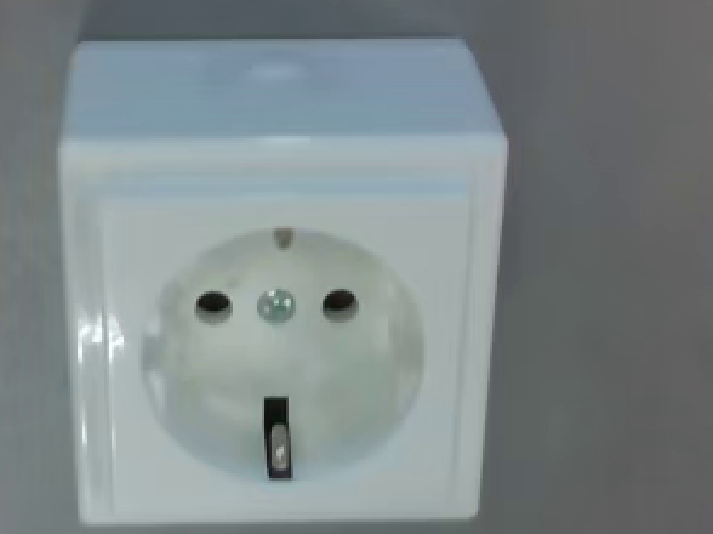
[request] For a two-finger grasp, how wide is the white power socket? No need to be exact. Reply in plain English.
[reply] About 0.06 m across.
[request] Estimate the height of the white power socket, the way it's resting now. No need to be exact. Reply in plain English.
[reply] It's 0.05 m tall.
